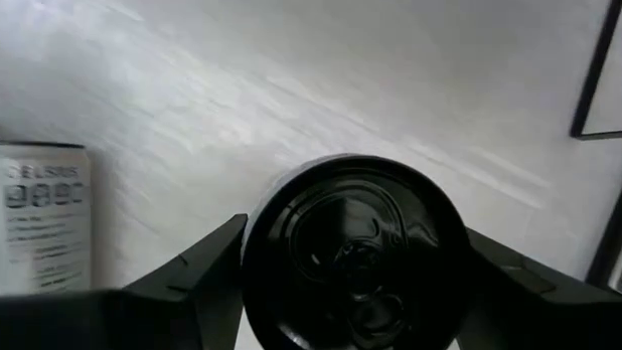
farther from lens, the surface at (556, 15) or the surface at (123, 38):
The surface at (556, 15).
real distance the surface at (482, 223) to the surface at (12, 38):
35cm.
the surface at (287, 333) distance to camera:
8cm.
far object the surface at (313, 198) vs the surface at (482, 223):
The surface at (482, 223).
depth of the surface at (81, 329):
4cm.
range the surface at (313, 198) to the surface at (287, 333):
3cm.
